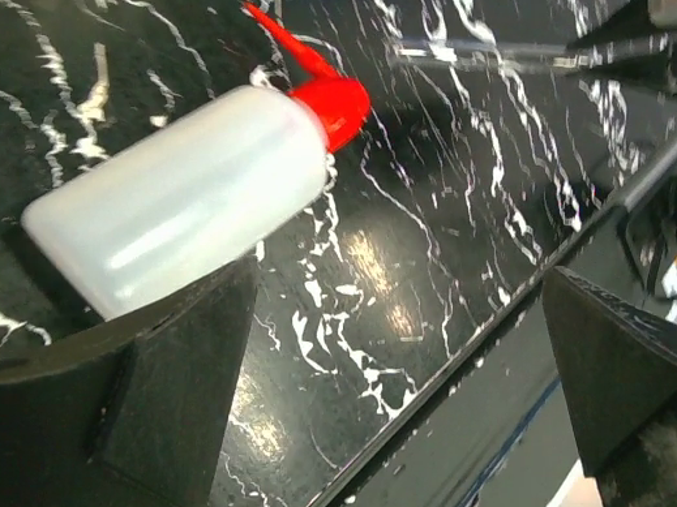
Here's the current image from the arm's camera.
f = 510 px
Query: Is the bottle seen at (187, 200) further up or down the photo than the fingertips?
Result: up
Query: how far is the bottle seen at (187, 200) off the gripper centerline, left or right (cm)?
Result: left by 7.7
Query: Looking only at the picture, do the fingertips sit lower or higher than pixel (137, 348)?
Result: higher
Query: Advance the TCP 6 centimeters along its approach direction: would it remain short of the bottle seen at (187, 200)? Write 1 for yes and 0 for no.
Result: 0
